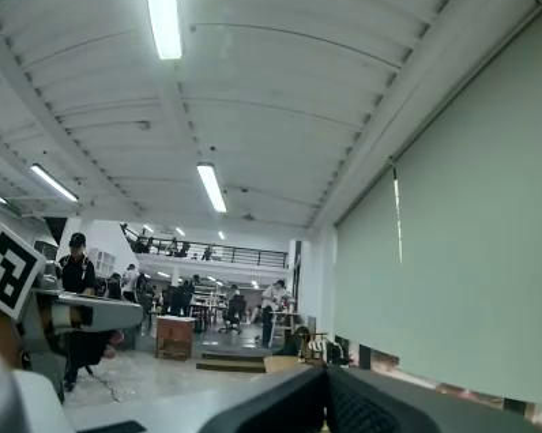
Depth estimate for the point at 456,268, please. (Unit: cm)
82.3 cm
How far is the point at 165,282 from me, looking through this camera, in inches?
214.6 in
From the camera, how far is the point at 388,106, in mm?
1503 mm
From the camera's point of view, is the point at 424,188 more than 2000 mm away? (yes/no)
no
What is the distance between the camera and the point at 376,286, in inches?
67.7 in
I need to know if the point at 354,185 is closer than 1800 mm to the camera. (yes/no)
no
